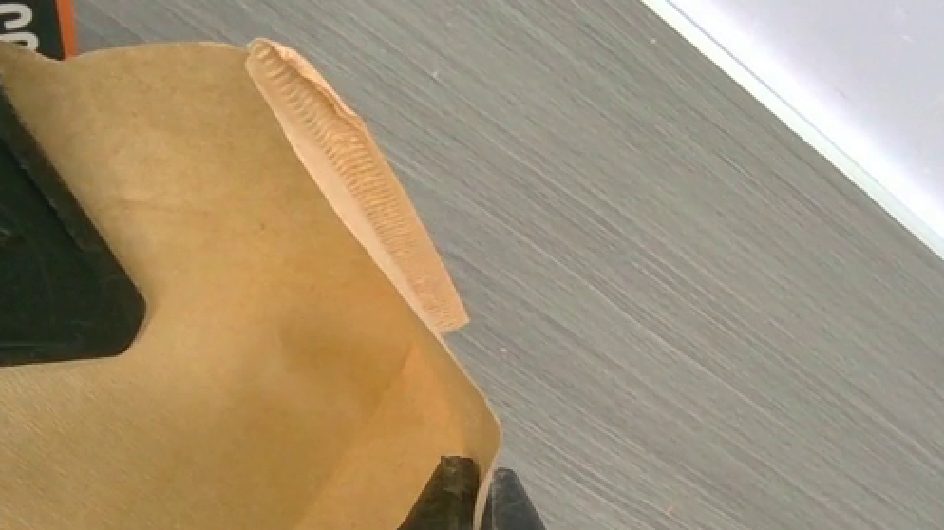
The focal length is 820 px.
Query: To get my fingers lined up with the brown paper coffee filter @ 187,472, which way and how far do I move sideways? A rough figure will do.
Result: 5 centimeters to the left
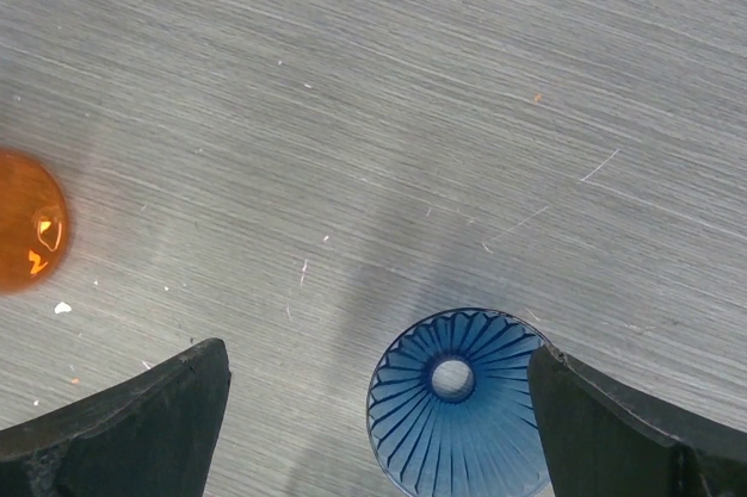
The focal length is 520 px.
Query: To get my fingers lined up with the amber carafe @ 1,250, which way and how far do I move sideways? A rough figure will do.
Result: 20 centimeters to the left
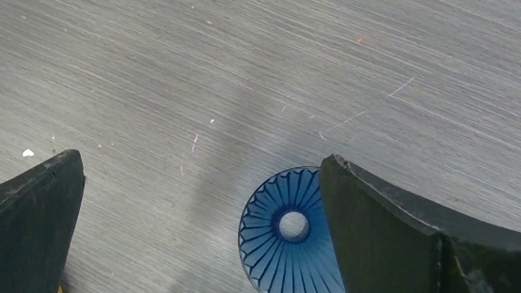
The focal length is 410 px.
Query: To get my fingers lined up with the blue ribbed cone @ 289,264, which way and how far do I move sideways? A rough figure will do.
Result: 6 centimeters to the right
